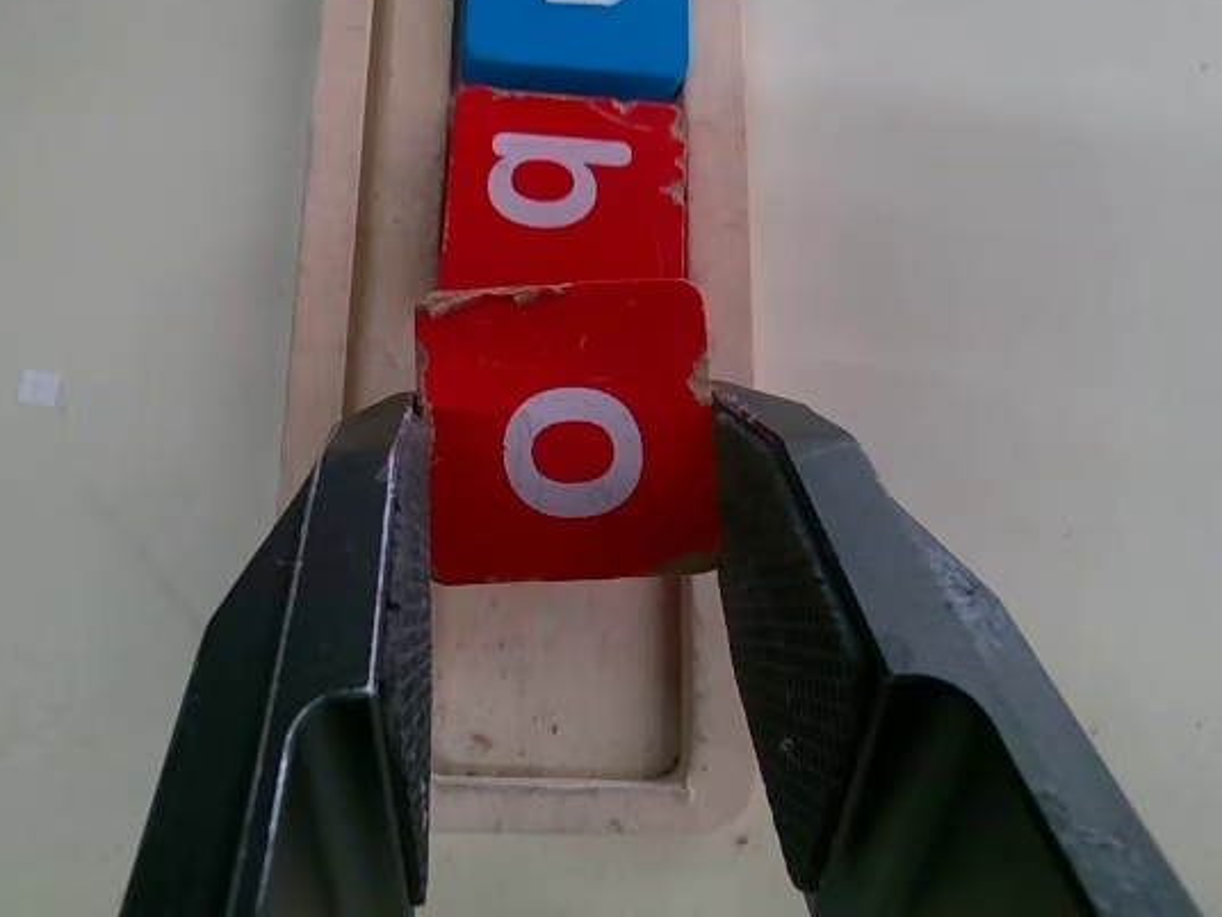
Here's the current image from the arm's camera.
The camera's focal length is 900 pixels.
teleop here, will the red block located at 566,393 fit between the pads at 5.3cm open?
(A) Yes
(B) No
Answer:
A
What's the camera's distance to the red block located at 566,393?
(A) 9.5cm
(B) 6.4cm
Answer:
A
